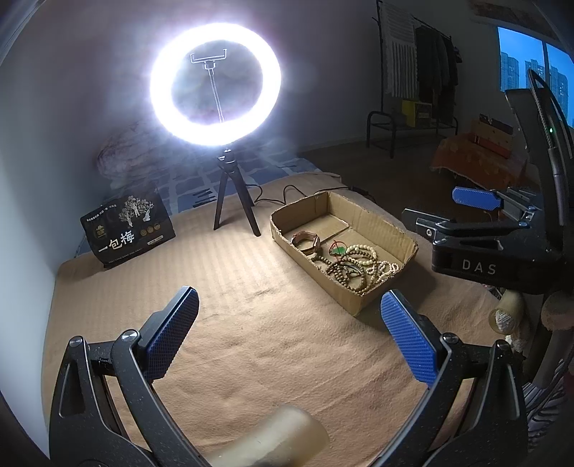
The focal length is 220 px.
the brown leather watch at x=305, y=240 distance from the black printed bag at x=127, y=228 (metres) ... 0.43
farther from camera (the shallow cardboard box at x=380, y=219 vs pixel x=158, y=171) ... pixel x=158, y=171
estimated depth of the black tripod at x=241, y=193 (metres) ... 0.49
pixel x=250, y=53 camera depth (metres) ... 0.33
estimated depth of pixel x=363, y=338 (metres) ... 0.29
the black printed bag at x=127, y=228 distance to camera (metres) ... 0.45
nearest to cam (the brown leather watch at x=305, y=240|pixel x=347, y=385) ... pixel x=347, y=385
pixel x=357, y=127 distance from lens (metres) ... 2.00
